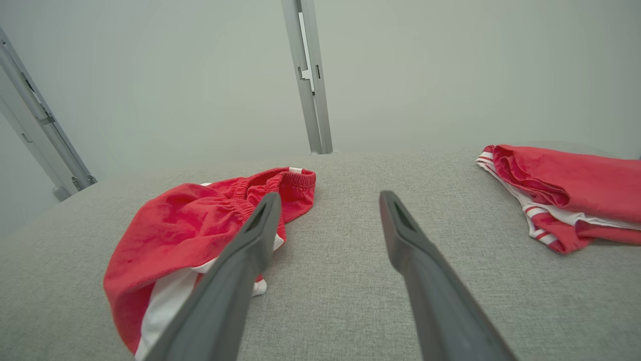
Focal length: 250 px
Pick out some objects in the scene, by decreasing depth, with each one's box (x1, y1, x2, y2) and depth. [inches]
- red and white garment: [476, 145, 641, 254], 8.5 in
- red and white garment: [104, 167, 316, 360], 8.1 in

